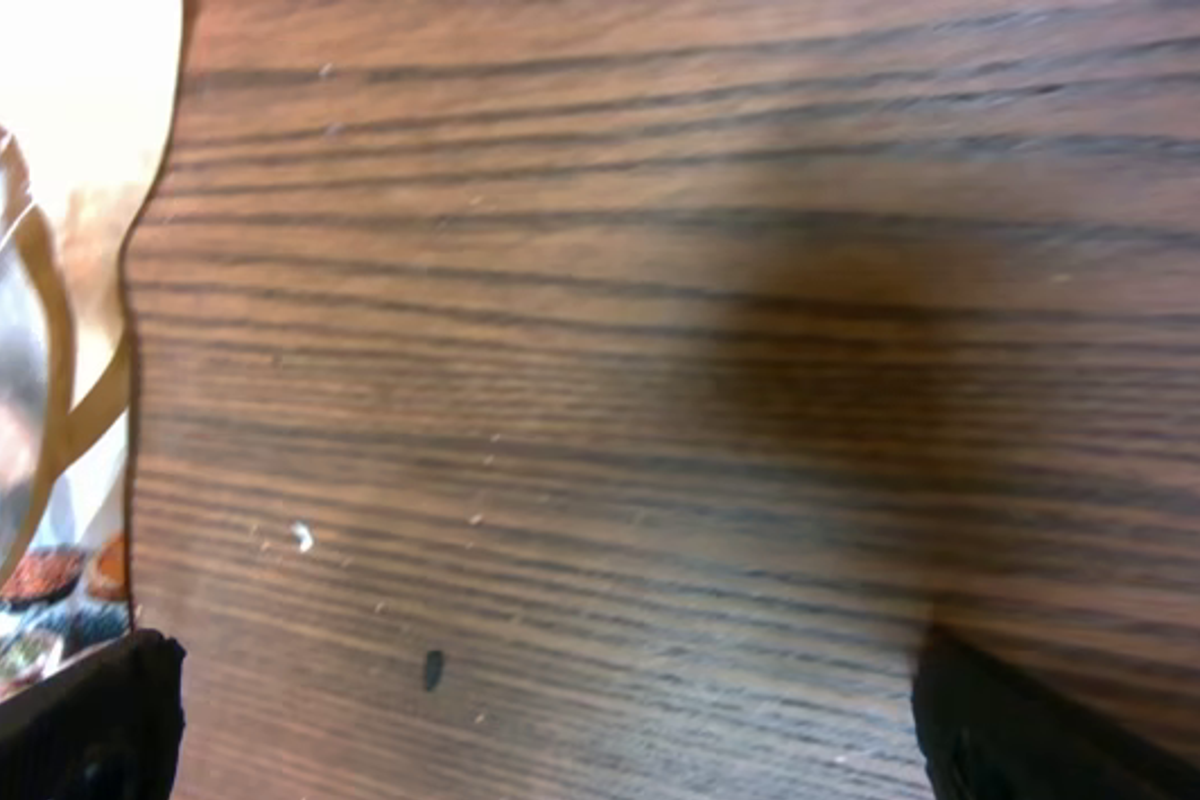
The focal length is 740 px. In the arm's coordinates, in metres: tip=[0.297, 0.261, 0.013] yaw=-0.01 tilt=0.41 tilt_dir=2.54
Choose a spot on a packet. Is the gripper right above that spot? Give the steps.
Packet: at (12, 91)
Where the gripper would land: (611, 598)
Error right in the image ≈ -0.100 m
Error up in the image ≈ 0.078 m
Image right, in the arm's axes = (cos(yaw), sin(yaw)) = (cos(-0.01), sin(-0.01)) = (1.000, -0.010)
Image up, in the arm's axes = (-sin(yaw), cos(yaw)) = (0.010, 1.000)
Move = error right · image right + error up · image up = -0.100 · (1.000, -0.010) + 0.078 · (0.010, 1.000) = (-0.099, 0.079) m
New position = tip + move = (0.297, 0.261) + (-0.099, 0.079) = (0.198, 0.340) m
Length of the move = √((-0.099)² + 0.079²) = 0.127 m
Lined up (within 0.02 m)? 0.127 ≥ 0.02, so no
